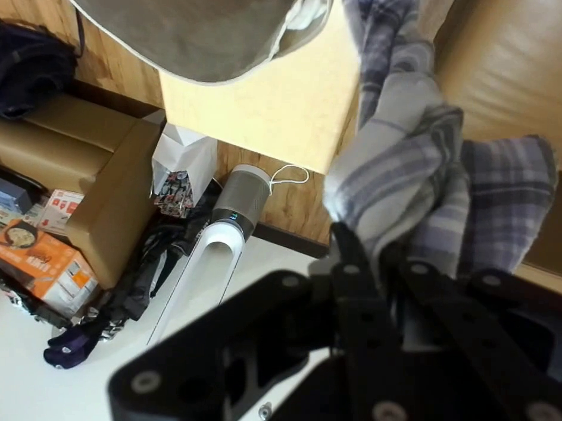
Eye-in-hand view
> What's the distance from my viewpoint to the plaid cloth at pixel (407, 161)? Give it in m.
0.152 m.
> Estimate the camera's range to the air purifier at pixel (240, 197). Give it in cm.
199.4 cm, roughly.
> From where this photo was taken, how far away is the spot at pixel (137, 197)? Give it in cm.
Its depth is about 185.5 cm.
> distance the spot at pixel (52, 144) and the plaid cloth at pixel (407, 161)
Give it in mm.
Just about 1854 mm.
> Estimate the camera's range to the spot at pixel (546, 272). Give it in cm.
Approximately 90.2 cm.
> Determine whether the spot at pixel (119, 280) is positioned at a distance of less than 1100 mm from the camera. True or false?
false
